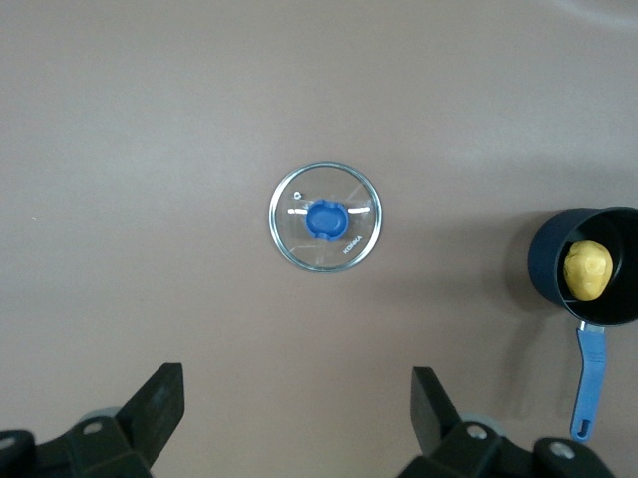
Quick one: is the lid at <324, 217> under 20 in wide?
yes
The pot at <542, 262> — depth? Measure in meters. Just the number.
0.572
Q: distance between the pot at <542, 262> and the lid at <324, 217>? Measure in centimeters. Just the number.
33.4
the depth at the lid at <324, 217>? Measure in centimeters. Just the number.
54.1
